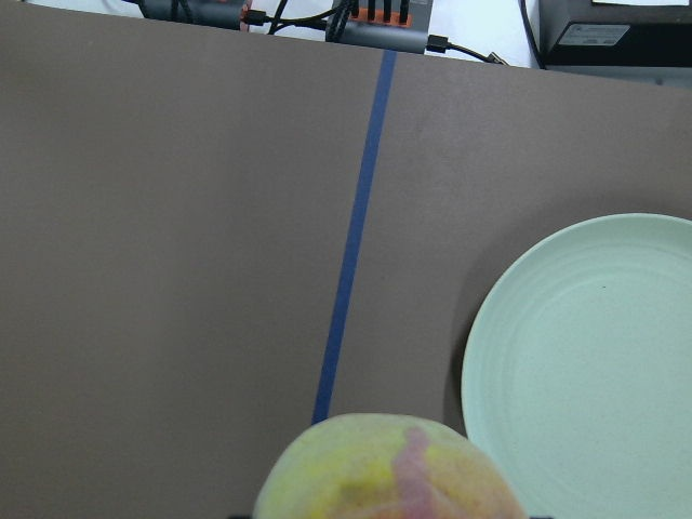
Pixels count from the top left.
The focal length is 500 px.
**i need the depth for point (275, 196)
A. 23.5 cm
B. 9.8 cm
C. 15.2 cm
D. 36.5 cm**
D

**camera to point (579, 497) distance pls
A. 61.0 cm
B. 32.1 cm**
B

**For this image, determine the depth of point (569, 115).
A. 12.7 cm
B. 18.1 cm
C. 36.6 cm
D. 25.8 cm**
C

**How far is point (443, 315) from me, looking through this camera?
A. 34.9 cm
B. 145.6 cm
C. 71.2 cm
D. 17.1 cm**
A

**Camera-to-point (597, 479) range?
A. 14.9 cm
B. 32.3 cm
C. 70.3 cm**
B

